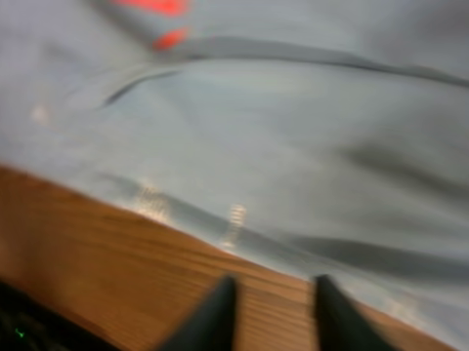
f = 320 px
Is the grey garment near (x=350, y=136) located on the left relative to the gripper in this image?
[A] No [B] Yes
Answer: A
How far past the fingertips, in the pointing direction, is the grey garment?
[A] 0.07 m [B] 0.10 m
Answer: B
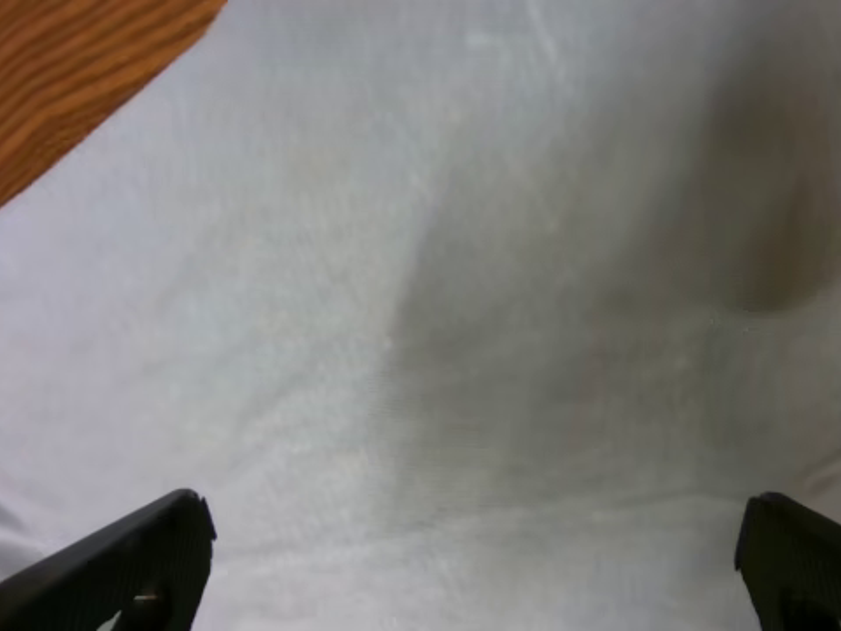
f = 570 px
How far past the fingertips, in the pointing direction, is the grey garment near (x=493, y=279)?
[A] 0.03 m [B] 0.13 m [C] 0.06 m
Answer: C
